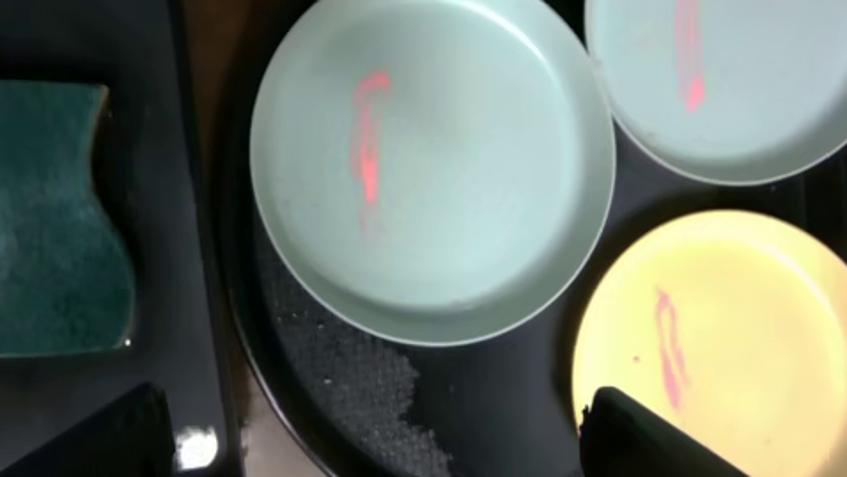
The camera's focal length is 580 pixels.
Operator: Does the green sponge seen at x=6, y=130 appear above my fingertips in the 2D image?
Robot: yes
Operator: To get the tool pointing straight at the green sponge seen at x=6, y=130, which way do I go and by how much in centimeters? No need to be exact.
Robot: left 15 / up 0
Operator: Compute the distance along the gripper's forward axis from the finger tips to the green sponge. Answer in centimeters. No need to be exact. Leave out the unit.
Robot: 15
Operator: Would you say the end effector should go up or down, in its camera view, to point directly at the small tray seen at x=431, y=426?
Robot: down
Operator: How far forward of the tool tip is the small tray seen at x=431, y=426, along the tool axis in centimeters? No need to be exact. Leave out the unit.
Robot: 15
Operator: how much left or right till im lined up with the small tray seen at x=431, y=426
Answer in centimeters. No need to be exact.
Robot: right 3
